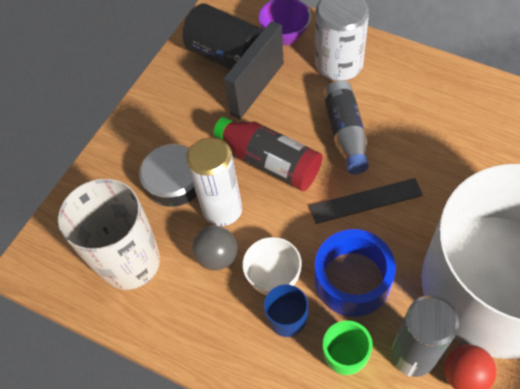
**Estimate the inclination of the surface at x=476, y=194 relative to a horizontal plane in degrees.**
90

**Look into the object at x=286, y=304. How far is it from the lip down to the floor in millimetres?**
41

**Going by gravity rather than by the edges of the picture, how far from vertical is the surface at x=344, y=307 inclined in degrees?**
0

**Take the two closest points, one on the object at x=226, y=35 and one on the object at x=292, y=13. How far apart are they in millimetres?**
6

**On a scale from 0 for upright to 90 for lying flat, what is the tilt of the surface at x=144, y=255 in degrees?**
2

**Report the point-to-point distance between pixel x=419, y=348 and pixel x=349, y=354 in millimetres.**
129

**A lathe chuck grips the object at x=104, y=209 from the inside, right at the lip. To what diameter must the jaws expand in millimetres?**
87

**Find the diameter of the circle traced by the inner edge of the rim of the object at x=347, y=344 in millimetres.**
48

